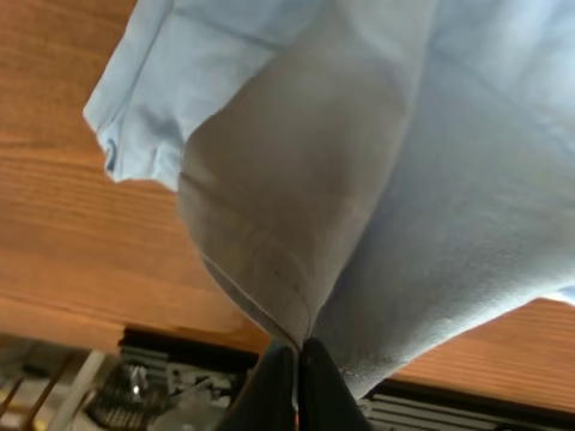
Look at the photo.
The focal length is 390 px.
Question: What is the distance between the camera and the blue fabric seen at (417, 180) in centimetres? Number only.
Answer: 22.6

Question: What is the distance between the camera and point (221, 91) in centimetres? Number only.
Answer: 22.0

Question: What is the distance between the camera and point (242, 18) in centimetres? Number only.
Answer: 19.6

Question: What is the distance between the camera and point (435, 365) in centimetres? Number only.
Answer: 35.8

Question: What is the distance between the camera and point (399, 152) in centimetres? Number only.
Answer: 22.0

